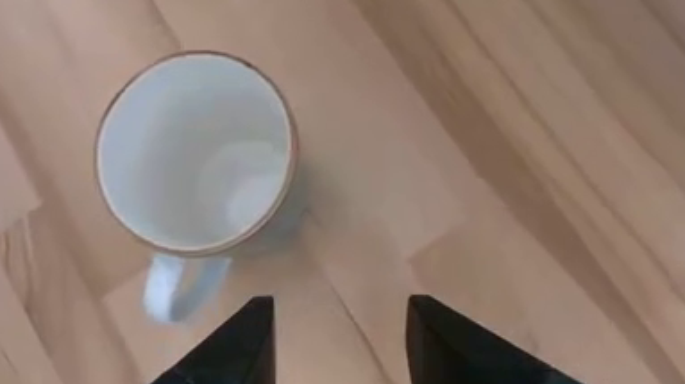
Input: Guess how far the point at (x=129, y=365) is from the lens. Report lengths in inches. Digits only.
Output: 14.1
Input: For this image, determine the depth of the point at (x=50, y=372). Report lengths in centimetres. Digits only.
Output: 35.9
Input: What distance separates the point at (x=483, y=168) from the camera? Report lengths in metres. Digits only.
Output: 0.366
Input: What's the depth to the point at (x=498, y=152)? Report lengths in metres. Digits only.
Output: 0.368
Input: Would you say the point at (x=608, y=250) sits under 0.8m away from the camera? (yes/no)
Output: Yes
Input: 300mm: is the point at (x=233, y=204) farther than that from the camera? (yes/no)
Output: Yes
